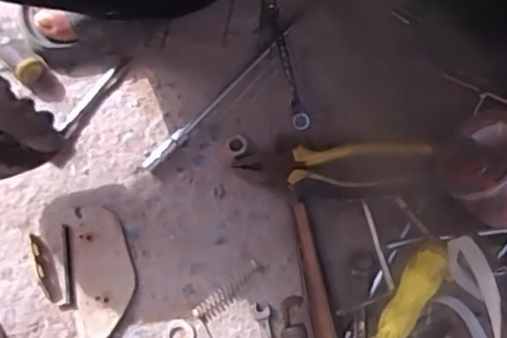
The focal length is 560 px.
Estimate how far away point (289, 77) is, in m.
0.560
